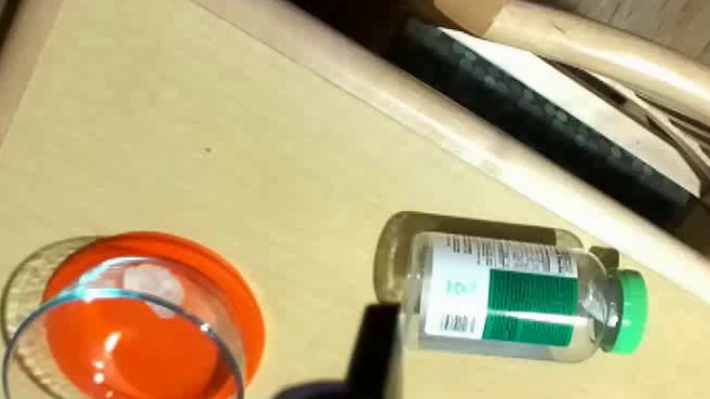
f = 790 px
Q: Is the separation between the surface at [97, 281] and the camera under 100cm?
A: yes
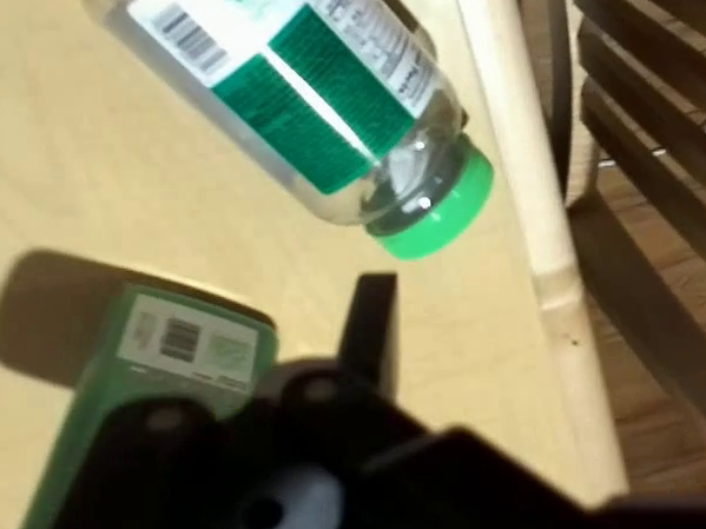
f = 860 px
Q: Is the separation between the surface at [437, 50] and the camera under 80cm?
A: yes
